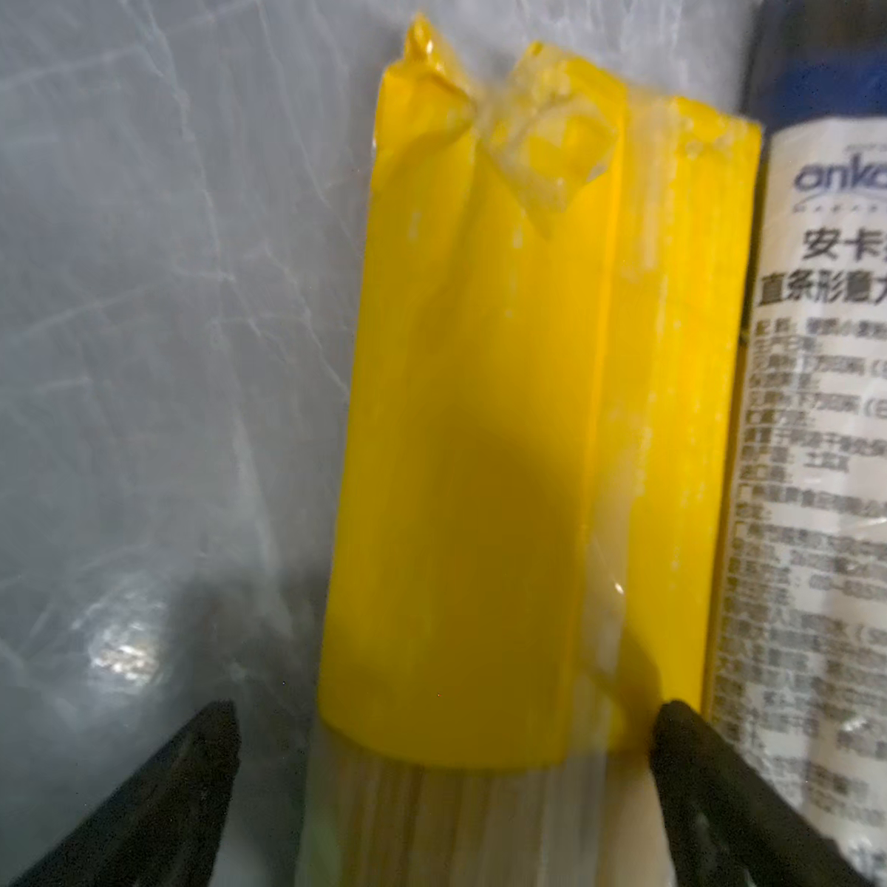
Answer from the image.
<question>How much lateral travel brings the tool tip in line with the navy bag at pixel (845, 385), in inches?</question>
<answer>3.4 in right.</answer>
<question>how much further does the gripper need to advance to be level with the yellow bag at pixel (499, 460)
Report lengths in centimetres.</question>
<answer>~1.6 cm.</answer>
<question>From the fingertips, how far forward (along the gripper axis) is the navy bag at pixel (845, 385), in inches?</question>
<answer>~1.5 in.</answer>
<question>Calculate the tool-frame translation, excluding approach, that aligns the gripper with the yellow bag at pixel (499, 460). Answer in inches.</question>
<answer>0.4 in right, 1.8 in up.</answer>
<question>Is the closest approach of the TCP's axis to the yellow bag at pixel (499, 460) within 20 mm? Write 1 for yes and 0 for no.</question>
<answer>0</answer>
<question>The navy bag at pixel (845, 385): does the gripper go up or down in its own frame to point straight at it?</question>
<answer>Up.</answer>
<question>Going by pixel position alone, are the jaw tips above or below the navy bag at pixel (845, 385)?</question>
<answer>Below.</answer>
